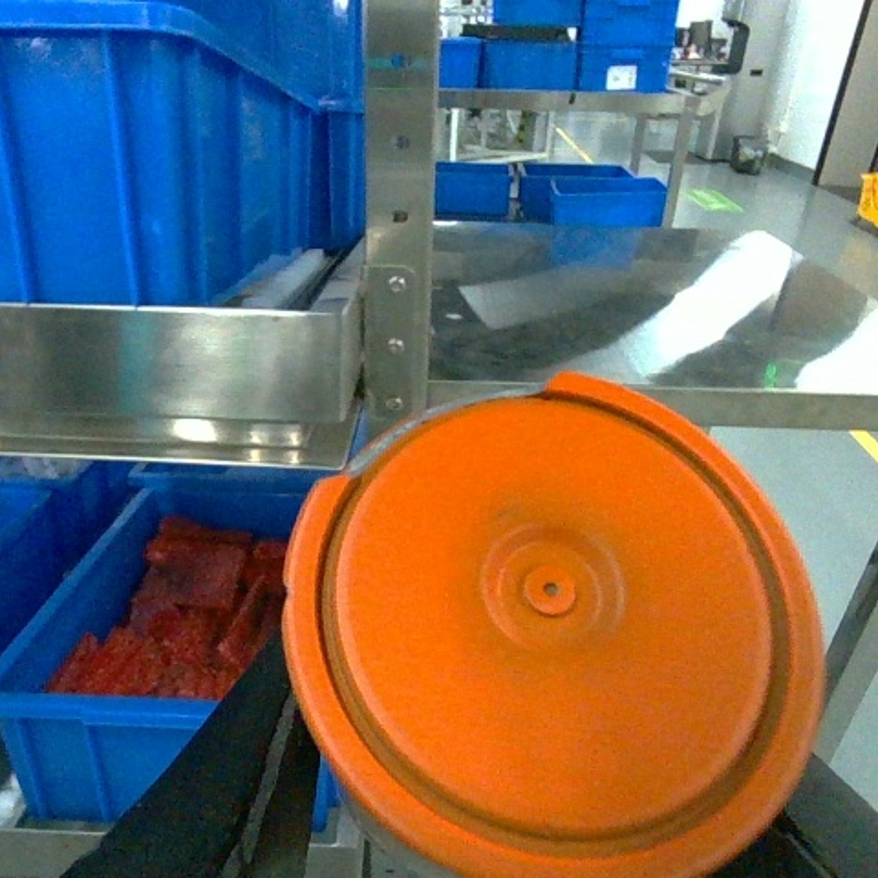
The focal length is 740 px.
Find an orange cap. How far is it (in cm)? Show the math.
Position in the image: (555, 631)
Endpoints: (284, 626), (818, 626)
Span in pixels = 818 - 284 = 534 px
Physical span: about 4.7 cm
Depth = focal length * physical span / span in pixels = 740 * 4.7 / 534 = 6.5 cm
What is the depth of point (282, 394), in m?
0.446
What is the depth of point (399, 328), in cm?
56.5
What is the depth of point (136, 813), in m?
0.063
